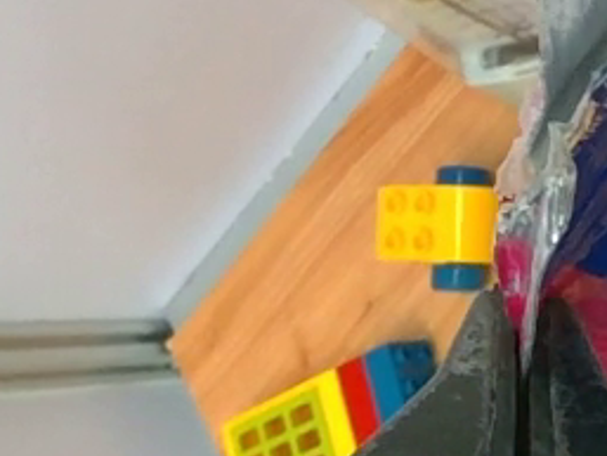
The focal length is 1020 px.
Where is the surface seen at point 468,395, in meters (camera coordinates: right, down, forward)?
(0.017, 0.017, 0.102)

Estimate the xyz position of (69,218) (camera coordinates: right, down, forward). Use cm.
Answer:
(-12.5, -0.6, 61.1)

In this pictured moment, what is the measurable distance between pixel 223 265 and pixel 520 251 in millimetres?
556

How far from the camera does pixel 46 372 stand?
0.68 m

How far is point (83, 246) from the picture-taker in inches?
25.09

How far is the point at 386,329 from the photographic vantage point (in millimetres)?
562

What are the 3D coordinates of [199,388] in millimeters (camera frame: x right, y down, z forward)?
(-61, 101, 679)

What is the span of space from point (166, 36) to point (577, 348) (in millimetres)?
436

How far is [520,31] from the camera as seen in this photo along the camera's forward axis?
416 millimetres

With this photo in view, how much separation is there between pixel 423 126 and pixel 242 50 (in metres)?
0.10

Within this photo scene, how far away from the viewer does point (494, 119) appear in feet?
1.69

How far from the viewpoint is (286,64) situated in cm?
58.0

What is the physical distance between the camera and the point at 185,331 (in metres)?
0.69

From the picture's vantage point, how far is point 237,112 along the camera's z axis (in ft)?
1.95

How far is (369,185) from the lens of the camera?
577mm

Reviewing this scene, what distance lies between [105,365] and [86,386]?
17mm

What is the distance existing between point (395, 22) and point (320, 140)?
0.21 metres
